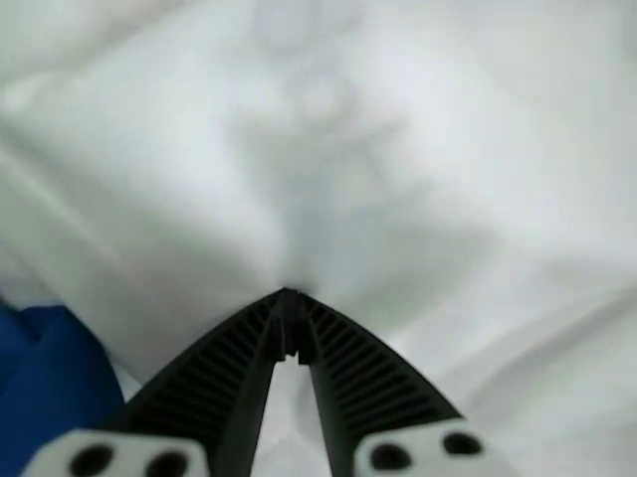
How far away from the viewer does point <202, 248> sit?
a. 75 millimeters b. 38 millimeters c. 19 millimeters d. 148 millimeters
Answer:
d.
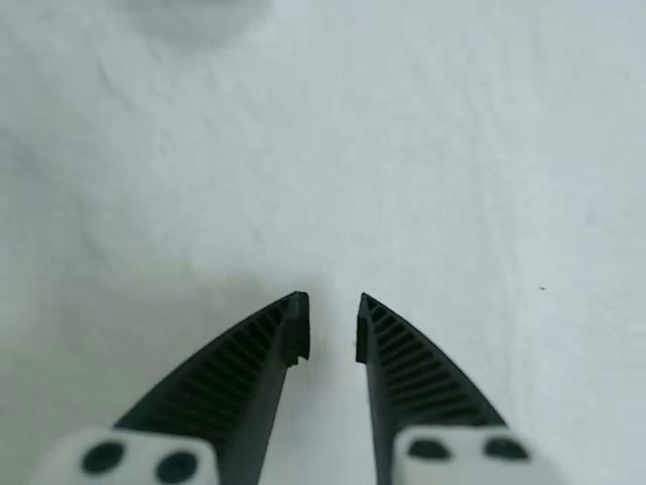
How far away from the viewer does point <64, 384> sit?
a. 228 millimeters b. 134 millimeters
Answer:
b.
